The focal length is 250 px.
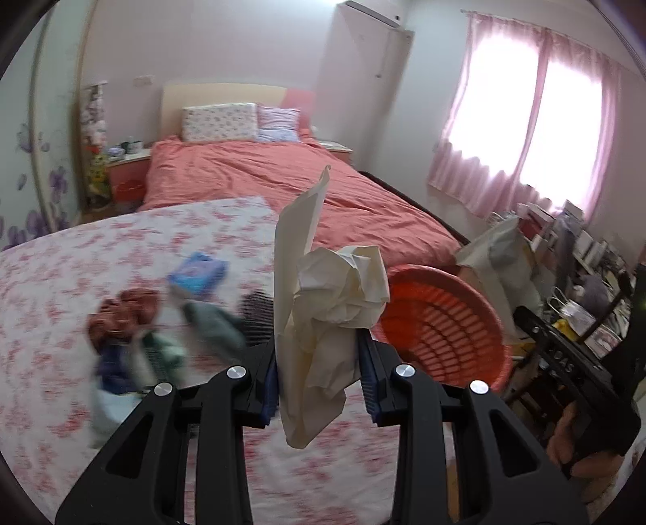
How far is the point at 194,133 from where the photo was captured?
1.65 metres

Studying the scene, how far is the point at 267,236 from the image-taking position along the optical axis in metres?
0.41

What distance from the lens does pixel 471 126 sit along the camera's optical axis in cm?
189.5

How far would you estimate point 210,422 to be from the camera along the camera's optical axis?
0.05m

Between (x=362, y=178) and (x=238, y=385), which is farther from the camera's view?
(x=362, y=178)

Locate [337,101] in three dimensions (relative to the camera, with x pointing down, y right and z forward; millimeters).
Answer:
(-1865, 177, 2436)

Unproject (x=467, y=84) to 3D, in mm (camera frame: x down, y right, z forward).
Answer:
(-1852, 1502, 1739)

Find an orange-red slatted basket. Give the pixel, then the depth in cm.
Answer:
(448, 323), 47.0 cm

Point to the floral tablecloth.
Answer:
[61,291]

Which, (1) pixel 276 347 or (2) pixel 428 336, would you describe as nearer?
(1) pixel 276 347

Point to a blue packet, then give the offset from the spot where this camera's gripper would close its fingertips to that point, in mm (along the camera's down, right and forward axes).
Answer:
(198, 273), offset (-23, -154, 154)

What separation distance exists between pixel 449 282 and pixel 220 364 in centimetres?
42.1

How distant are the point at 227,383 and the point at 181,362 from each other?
0.17m

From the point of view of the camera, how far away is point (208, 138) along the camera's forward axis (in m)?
1.73

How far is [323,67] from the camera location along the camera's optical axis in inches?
81.27

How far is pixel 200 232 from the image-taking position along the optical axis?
1.260 feet

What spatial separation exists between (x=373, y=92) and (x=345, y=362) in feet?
10.97

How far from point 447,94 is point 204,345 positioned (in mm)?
3026

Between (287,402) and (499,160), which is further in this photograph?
(499,160)

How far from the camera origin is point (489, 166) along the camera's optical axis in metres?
1.85
